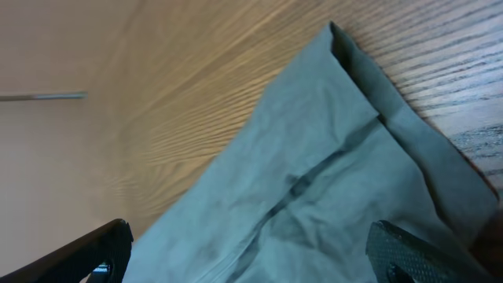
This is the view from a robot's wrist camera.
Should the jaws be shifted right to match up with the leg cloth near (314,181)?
yes
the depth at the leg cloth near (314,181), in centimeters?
I'd estimate 15.2 centimetres.
